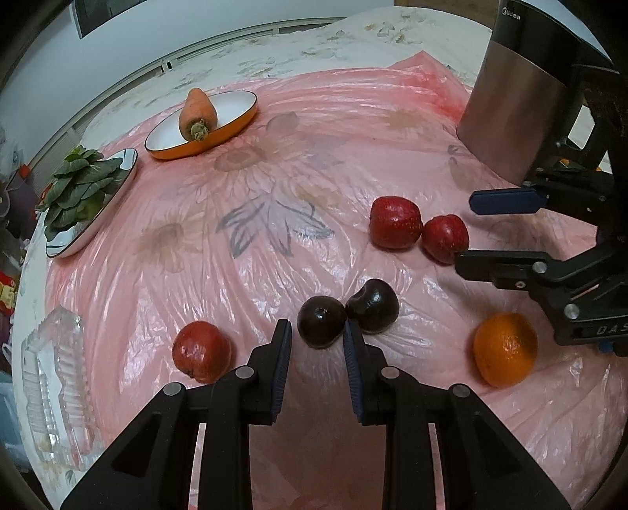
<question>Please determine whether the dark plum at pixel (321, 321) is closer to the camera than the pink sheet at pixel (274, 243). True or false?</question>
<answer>True</answer>
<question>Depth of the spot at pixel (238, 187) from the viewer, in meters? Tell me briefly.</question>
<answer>In camera coordinates, the spot at pixel (238, 187) has a depth of 0.185 m.</answer>
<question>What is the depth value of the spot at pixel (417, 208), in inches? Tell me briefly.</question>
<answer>The z-distance from the camera to the spot at pixel (417, 208) is 5.5 in.</answer>
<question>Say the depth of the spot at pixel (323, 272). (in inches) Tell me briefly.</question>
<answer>The spot at pixel (323, 272) sits 5.7 in from the camera.</answer>
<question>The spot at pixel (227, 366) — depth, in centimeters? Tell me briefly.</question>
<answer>The spot at pixel (227, 366) sits 11.4 cm from the camera.</answer>
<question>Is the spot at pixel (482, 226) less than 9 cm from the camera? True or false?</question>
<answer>False</answer>
